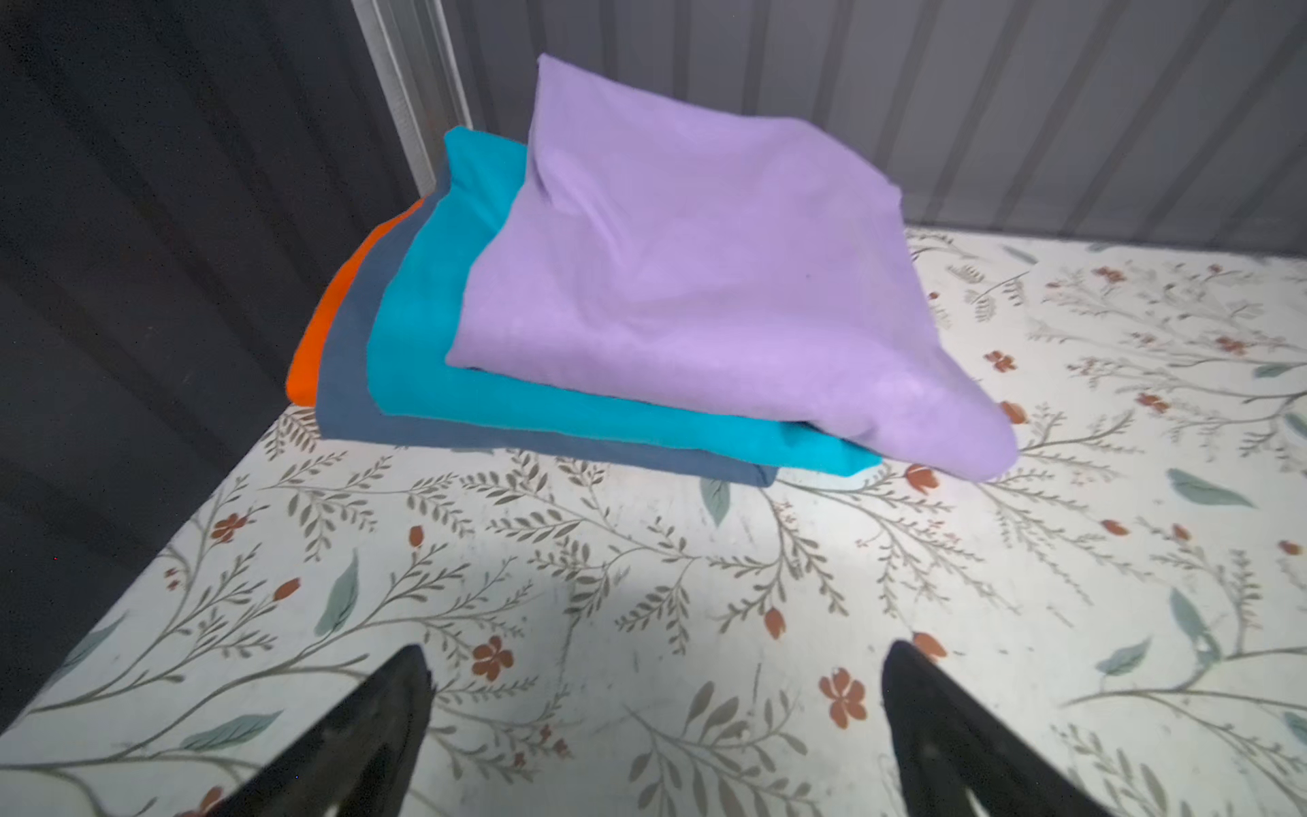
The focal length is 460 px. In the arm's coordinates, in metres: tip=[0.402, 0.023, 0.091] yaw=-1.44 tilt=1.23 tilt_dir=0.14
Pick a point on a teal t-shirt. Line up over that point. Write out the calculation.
Teal t-shirt: at (415, 387)
Going straight down, the gripper lands at: (654, 753)
Offset right in the picture: about -0.088 m
Offset up in the picture: about 0.097 m
Picture right, in the arm's axes = (cos(yaw), sin(yaw)) = (cos(-1.44), sin(-1.44)) = (0.130, -0.991)
Picture up, in the arm's axes = (-sin(yaw), cos(yaw)) = (0.991, 0.130)
Move = offset right * picture right + offset up * picture up = -0.088 * (0.130, -0.991) + 0.097 * (0.991, 0.130) = (0.085, 0.100) m
Goal = tip + move = (0.402, 0.023) + (0.085, 0.100) = (0.487, 0.123) m
Length of the move = sqrt(0.085^2 + 0.100^2) = 0.131 m
Lined up to begin with (within 0.02 m)? 0.131 >= 0.02, so no
